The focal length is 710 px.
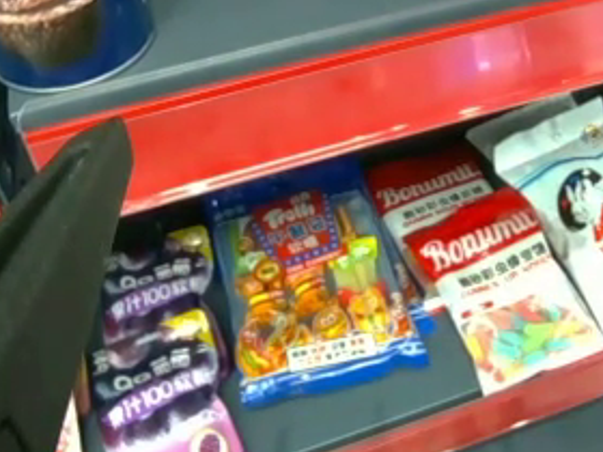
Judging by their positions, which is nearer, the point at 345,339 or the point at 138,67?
the point at 138,67

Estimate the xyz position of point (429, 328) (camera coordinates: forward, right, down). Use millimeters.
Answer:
(637, 117, 91)

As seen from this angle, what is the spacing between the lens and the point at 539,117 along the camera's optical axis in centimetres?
71.5

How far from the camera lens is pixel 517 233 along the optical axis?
0.64 m

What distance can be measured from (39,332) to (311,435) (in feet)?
1.75

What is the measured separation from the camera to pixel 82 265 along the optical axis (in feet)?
0.35

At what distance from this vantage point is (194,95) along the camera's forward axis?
264 millimetres

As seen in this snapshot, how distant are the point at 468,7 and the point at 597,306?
0.44 m

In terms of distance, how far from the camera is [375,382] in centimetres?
61.3

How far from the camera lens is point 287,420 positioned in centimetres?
60.4

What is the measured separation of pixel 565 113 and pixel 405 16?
0.49m

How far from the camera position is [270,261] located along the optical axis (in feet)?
2.17

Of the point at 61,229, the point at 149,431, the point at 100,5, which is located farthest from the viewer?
the point at 149,431

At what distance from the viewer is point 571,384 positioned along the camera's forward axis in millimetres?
624

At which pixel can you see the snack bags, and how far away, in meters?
(311,285), 0.645 meters

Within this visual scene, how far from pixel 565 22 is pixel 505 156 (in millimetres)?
410

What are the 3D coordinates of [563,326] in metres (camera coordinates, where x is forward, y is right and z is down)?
(0.620, 0.234, 0.089)

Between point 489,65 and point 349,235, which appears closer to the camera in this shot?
point 489,65
